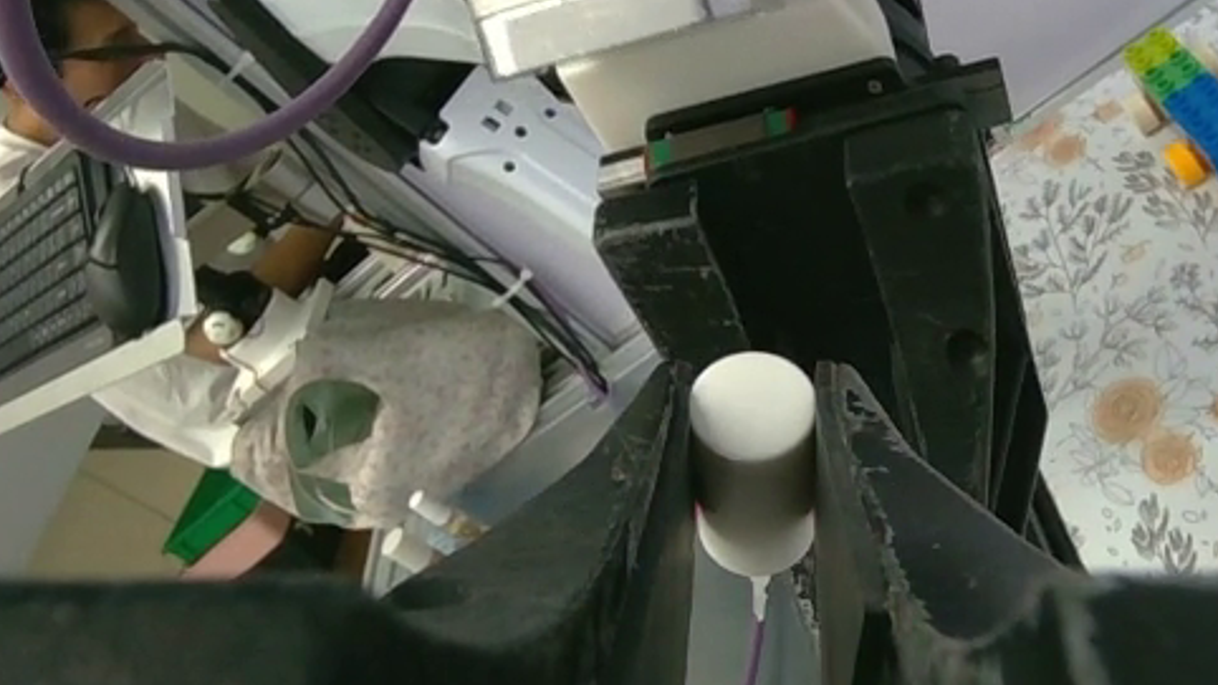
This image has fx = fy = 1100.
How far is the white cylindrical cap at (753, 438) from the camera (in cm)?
14.2
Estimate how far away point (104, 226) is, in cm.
71.3
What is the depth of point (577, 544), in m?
0.083
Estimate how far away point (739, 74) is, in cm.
19.9
